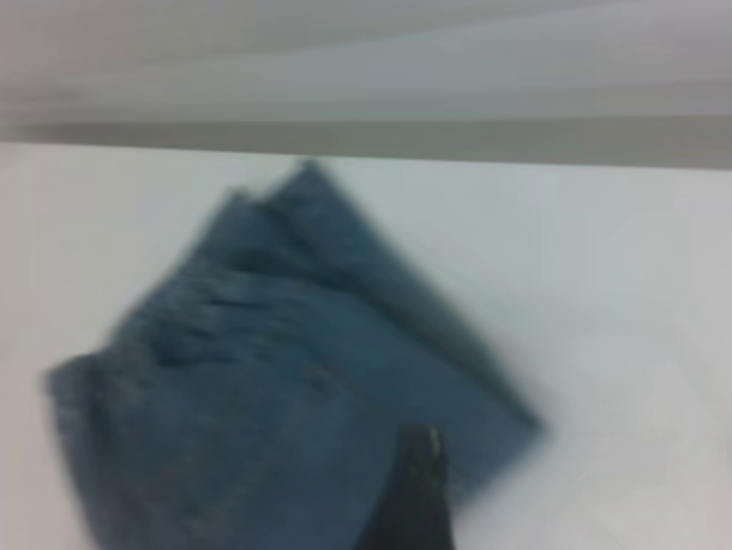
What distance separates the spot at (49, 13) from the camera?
~22 in
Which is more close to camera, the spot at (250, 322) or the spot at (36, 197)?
The spot at (250, 322)
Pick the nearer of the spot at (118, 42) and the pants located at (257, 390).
The pants located at (257, 390)
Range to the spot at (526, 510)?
~14 in
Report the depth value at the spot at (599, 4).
~14 in
